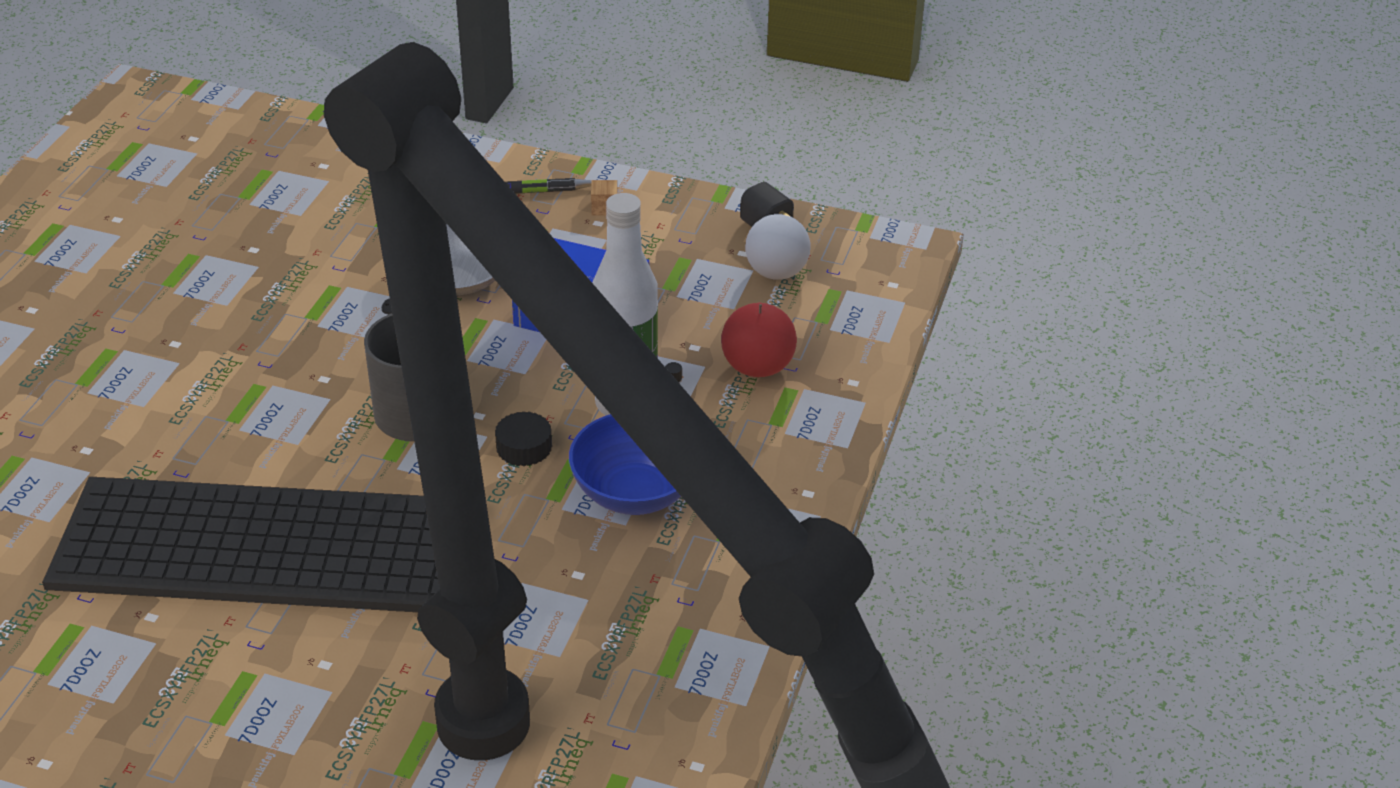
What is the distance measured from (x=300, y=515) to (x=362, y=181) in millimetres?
532

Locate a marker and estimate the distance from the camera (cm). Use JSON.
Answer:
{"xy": [548, 185], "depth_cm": 207.1}

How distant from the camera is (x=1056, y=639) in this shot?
8.049 feet

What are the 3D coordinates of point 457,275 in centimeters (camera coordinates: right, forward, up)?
(-24.9, 196.2, 12.2)

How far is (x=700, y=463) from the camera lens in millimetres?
1116

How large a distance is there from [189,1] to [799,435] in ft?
7.386

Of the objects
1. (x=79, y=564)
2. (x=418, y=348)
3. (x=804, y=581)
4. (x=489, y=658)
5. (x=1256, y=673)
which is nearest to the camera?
(x=804, y=581)

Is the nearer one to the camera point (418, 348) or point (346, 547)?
point (418, 348)

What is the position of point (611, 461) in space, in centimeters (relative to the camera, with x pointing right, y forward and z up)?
(-8.1, 175.1, -6.2)

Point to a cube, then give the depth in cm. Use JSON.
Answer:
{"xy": [601, 195], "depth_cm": 203.2}

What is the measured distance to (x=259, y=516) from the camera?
1.681 m

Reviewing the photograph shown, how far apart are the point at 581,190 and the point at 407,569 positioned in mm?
595

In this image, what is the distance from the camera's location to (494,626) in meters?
1.420

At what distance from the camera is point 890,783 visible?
1175 mm

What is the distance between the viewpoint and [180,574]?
1.628 m

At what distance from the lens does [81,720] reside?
1531 mm

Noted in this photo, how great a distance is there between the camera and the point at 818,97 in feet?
11.155

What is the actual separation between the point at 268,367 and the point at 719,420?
0.443 m

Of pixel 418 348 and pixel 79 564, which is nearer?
pixel 418 348
